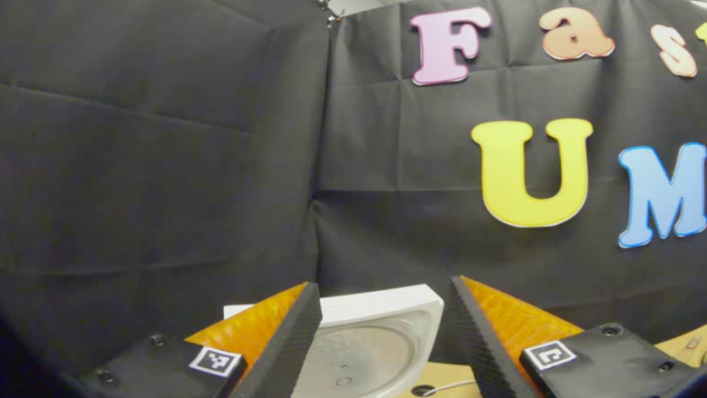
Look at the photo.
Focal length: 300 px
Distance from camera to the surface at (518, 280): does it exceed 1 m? No.
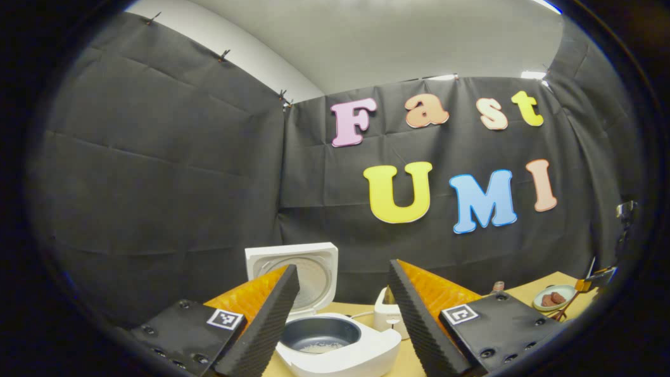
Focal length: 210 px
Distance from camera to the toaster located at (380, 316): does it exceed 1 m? No.
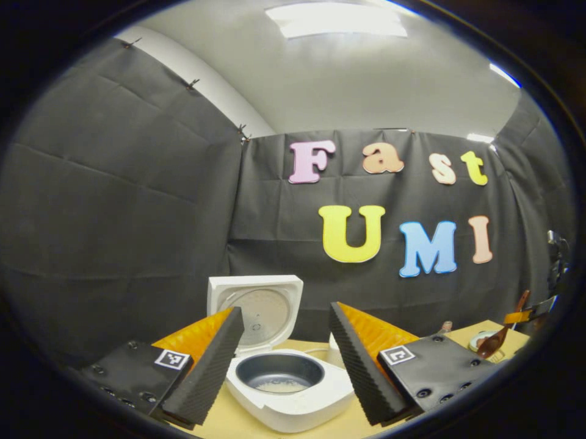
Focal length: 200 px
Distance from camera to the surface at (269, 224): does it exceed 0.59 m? Yes.
